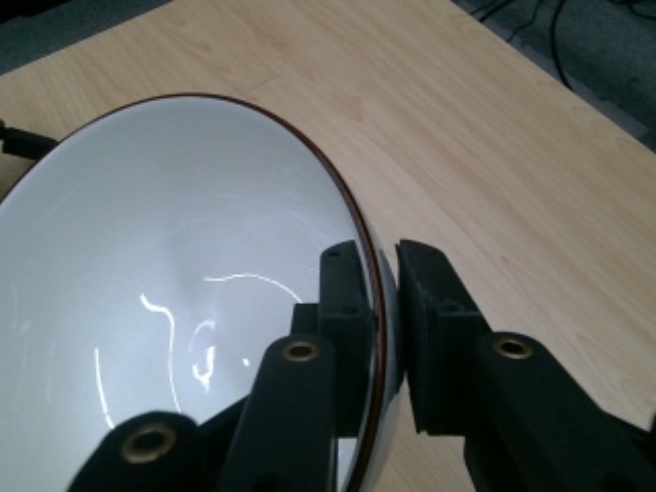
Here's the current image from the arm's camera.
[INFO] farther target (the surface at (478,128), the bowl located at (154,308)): The surface at (478,128)
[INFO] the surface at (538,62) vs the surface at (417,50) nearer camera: The surface at (417,50)
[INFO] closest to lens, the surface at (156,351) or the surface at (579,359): The surface at (156,351)
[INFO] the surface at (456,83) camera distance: 16.2 inches
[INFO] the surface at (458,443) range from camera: 11.0 inches
